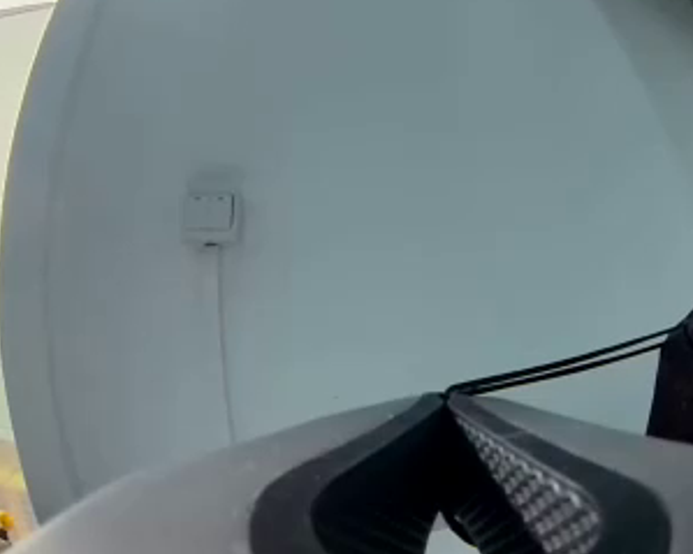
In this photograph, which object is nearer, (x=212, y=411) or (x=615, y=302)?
(x=212, y=411)

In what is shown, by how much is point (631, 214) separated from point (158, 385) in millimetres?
1071

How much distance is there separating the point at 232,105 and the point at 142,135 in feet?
0.53

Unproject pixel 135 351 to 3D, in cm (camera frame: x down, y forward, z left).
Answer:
(12.1, 54.3, 33.4)

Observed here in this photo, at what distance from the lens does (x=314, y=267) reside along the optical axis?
582 mm

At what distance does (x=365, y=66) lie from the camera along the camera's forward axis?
593 millimetres

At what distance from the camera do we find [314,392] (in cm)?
57.9

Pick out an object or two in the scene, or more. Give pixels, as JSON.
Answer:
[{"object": "string", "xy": [592, 362]}]

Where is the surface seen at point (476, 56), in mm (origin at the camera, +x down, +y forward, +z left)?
(-480, 624, -264)

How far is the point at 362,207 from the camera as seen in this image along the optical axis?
593 mm

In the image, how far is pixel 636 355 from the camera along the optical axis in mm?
676

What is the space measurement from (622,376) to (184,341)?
3.013 ft

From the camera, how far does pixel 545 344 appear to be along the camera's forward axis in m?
0.64

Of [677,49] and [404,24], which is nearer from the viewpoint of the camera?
[404,24]

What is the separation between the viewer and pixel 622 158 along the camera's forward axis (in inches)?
26.78

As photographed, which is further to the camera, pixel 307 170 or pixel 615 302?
pixel 615 302

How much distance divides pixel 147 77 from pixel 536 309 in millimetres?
853

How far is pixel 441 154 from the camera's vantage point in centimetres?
61.2
